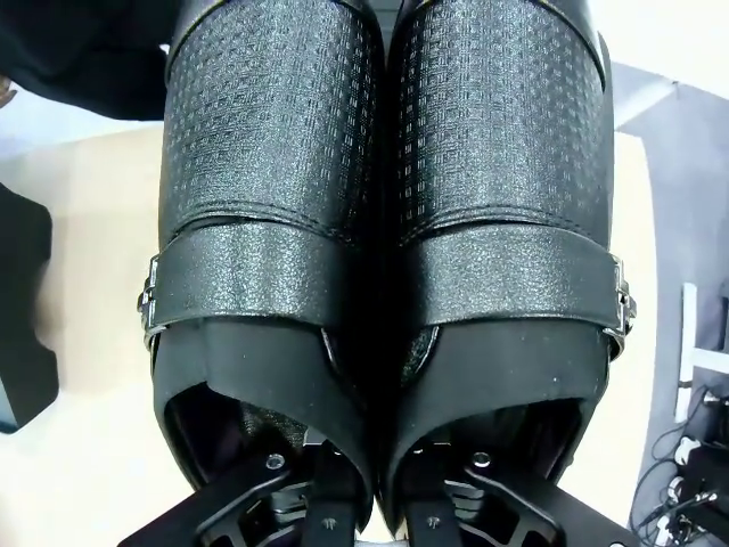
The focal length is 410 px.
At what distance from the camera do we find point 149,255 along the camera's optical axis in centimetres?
27.8

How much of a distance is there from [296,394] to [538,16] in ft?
0.385

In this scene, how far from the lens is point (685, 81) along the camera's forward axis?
281 mm

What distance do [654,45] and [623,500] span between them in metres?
0.423

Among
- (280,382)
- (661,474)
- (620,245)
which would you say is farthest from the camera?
(661,474)

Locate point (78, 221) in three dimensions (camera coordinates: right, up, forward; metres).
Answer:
(-0.238, 0.050, 0.280)

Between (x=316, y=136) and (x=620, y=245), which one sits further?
(x=620, y=245)

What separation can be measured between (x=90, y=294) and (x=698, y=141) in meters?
1.670

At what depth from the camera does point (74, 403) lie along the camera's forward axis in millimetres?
276

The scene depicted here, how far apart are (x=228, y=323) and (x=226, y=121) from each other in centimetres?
5.3

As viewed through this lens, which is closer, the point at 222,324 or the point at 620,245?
the point at 222,324

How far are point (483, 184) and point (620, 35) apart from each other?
34.8 centimetres

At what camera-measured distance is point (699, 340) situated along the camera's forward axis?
103.6 centimetres

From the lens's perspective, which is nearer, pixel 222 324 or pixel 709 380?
pixel 222 324

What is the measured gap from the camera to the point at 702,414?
1.029 meters

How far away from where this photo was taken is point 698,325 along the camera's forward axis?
1.037m

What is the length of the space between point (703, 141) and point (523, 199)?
1583 mm

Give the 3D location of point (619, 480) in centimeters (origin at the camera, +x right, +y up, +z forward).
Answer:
(21.0, -16.4, 26.7)

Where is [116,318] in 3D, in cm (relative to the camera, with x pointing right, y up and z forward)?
(-19.2, -2.8, 27.7)

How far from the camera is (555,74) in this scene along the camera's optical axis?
0.300 feet

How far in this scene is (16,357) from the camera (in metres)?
0.229

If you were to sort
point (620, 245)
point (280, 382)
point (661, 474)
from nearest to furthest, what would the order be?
1. point (280, 382)
2. point (620, 245)
3. point (661, 474)

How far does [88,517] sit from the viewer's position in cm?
27.4
